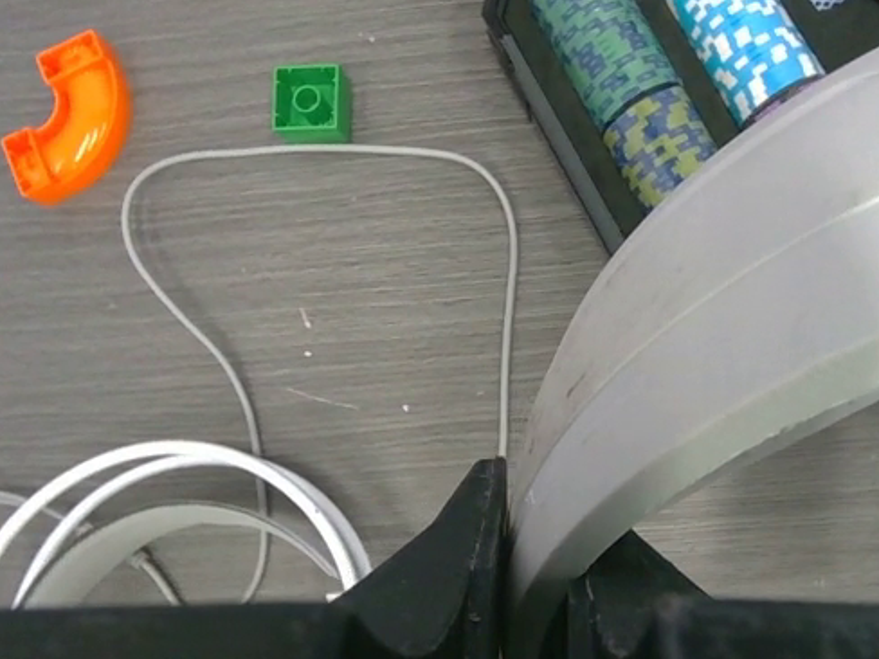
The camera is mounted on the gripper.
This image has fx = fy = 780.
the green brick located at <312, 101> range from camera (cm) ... 38
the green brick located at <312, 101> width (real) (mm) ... 37
